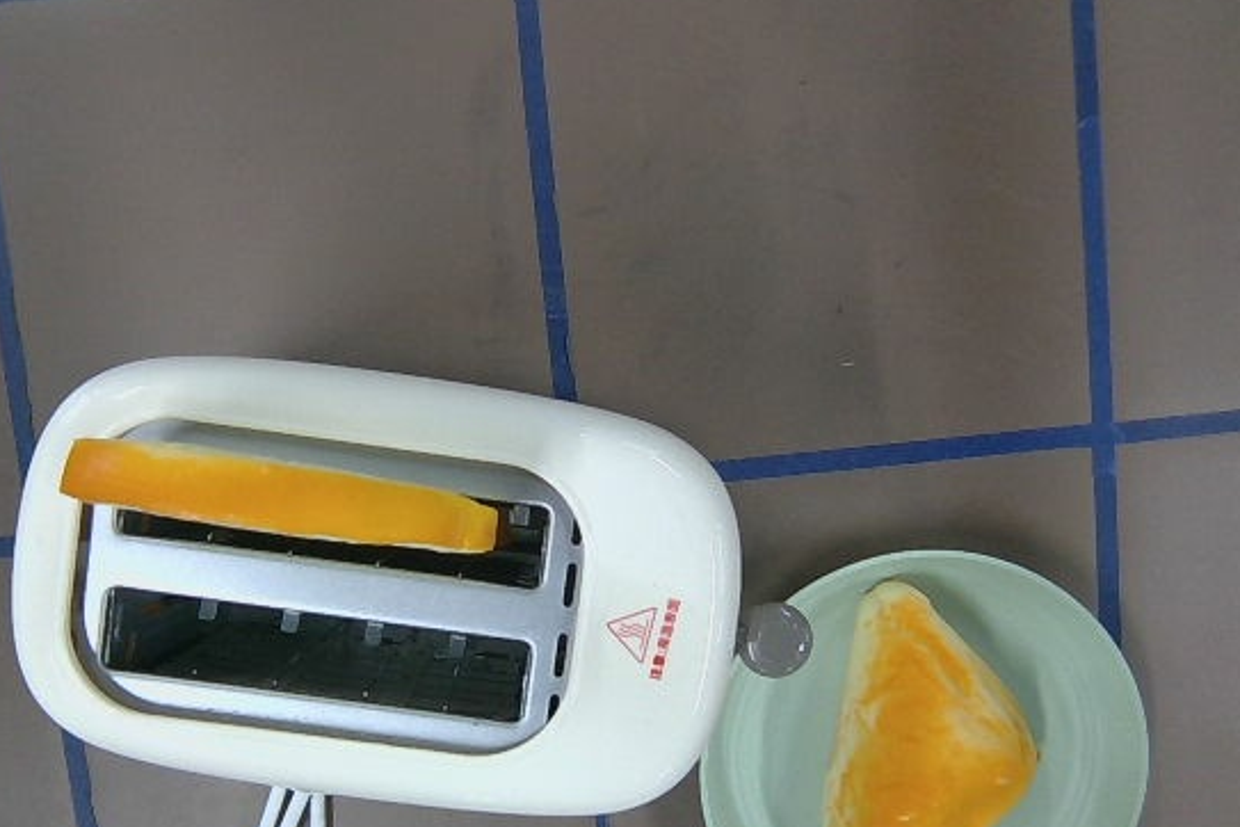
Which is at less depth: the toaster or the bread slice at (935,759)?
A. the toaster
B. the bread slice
A
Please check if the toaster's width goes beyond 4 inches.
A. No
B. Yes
B
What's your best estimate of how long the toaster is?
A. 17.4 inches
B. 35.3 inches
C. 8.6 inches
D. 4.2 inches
C
